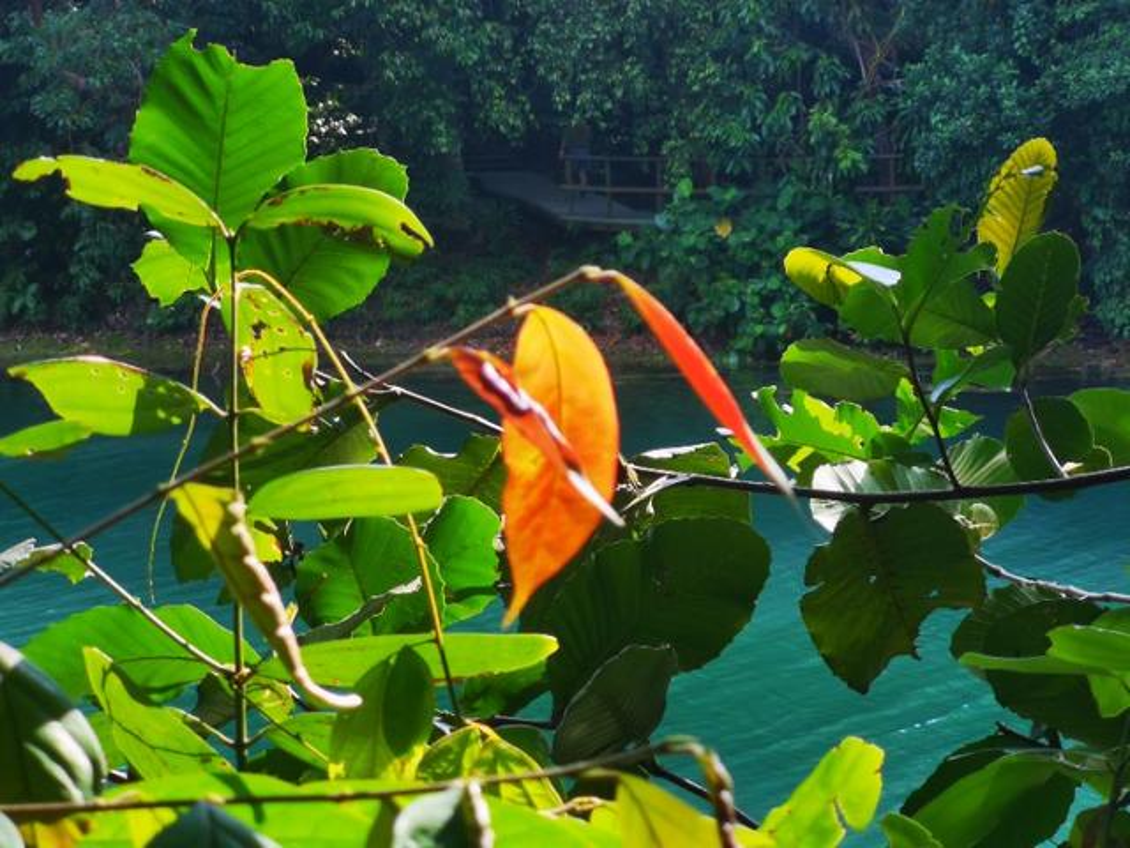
The length of the green leaf @ (422,643) is about 14.6cm.
A grasp on the orange leaf @ (534,472) requires a jaw opening of about 4.8cm.
The estimated length of the orange leaf @ (534,472) is 12.5cm.
Measured from the camera, the orange leaf @ (534,472) is 88.1cm away.
A string stretched from the green leaf @ (422,643) to the orange leaf @ (534,472) would measure 20.7cm.
The distance from the camera to the green leaf @ (422,643) comes out to 105.9cm.
